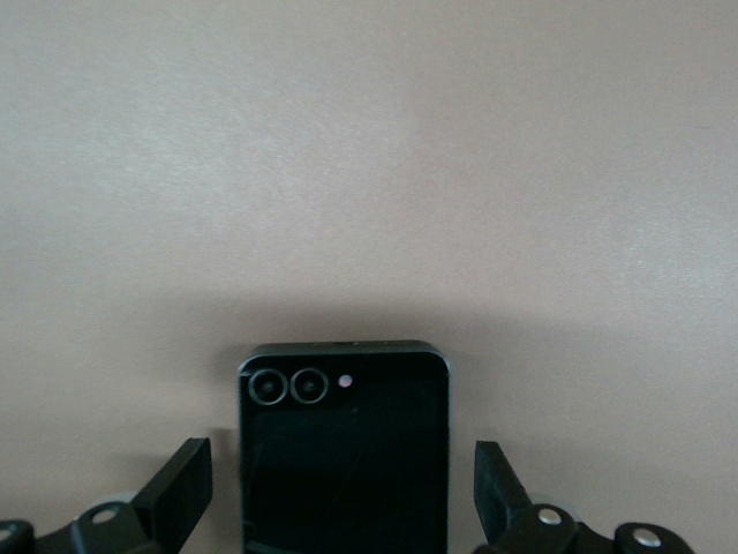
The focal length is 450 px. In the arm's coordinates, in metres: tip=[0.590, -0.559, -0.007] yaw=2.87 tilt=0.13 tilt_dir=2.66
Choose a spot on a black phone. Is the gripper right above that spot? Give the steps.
Black phone: at (344, 420)
Going straight down, the gripper lands at: (344, 451)
Error right in the image ≈ -0.001 m
Error up in the image ≈ 0.021 m
Image right, in the arm's axes = (cos(yaw), sin(yaw)) = (cos(2.87), sin(2.87)) = (-0.963, 0.268)
Image up, in the arm's axes = (-sin(yaw), cos(yaw)) = (-0.268, -0.963)
Move = error right × image right + error up × image up = -0.001 × (-0.963, 0.268) + 0.021 × (-0.268, -0.963) = (-0.005, -0.020) m
Goal = tip + move = (0.590, -0.559) + (-0.005, -0.020) = (0.585, -0.579) m
Distance to move = √((-0.005)² + (-0.020)²) = 0.021 m
Lined up (within 0.02 m)? 0.021 ≥ 0.02, so no
